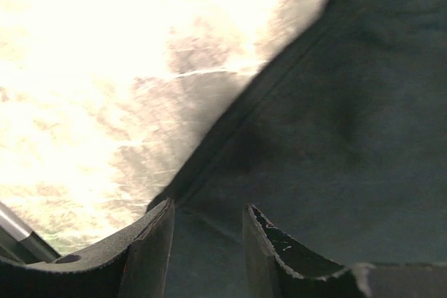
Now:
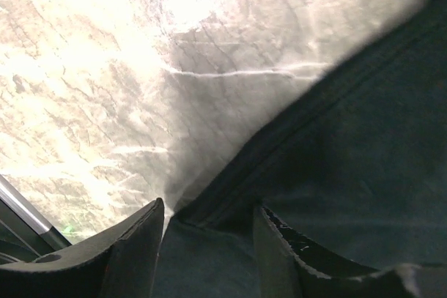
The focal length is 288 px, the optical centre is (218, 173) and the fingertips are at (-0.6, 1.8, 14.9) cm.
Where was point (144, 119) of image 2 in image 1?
[120, 117]
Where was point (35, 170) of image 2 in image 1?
[16, 175]
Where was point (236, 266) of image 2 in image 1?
[209, 245]
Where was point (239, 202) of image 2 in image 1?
[206, 185]
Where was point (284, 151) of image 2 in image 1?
[238, 136]
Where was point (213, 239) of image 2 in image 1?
[186, 220]
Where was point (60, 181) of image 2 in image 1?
[41, 183]
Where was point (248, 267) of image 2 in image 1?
[220, 245]
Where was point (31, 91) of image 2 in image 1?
[16, 99]
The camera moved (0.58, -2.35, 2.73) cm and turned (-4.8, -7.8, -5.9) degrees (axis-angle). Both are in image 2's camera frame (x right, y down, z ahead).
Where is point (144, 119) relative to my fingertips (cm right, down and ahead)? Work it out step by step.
In image 1: (120, 117)
Lens distortion: small
Without the rotation = (120, 117) rotated by (4.8, 7.8, 5.9) degrees = (168, 86)
Shift in y = 86 − 119 = -33 px
Pixels from centre = 86 − 173 = -87 px
Depth = (focal length × move down − pixels from centre × move ahead) ÷ shift = (288 × (-2.35) − (-87) × 2.73) ÷ (-33) = (-676.8 − (-237.51)) ÷ (-33) = -439.29 ÷ (-33) = 13.3 cm
Right of the camera = (x − centre x) × depth ÷ focal length = (144 − 218) × 13.3 ÷ 288 = -3.4 cm
Down from the camera = (y − centre y) × depth ÷ focal length = (119 − 173) × 13.3 ÷ 288 = -2.5 cm
From the fingertips = (right, down, depth) − fingertips = (-3.4, -2.5, 13.3) − (-0.6, 1.8, 14.9) = (-2.8, -4.3, -1.6) cm
If I closed now, would that point be between the fingertips? no
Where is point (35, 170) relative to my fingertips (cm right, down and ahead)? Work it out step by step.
In image 1: (16, 175)
Lens distortion: small
Without the rotation = (16, 175) rotated by (4.8, 7.8, 5.9) degrees = (71, 134)
Shift in x = 71 − 35 = 36 px
Pixels from centre = 71 − 218 = -147 px
Depth = (focal length × move right − pixels from centre × move ahead) ÷ shift = (288 × 0.58 − (-147) × 2.73) ÷ 36 = (167.04 − (-401.31)) ÷ 36 = 568.35 ÷ 36 = 15.8 cm
Right of the camera ≈ -10.2 cm
Down from the camera ≈ -0.2 cm
From the fingertips = (right, down, depth) − fingertips = (-10.2, -0.2, 15.8) − (-0.6, 1.8, 14.9) = (-9.6, -2.0, 0.9) cm
If I closed now, would that point be between the fingertips? no
